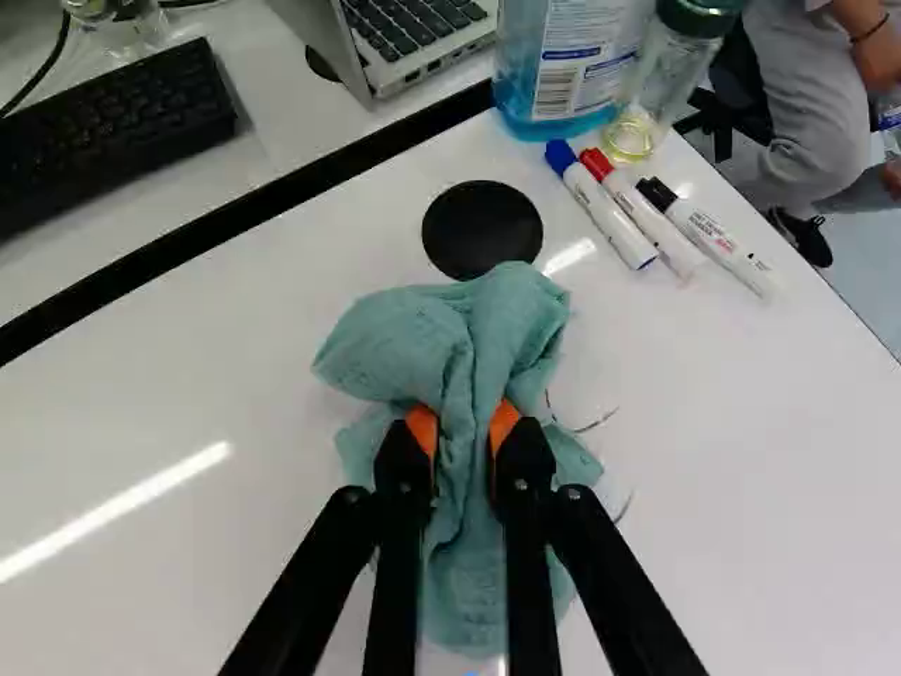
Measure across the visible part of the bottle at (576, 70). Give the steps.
Real span ≈ 9.0 cm
Opposite edges: (496, 70), (627, 70)
Span in the image = 627 - 496 = 131 px
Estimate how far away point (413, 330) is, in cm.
13.2
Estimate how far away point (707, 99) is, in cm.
107.2
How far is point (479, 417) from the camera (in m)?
0.127
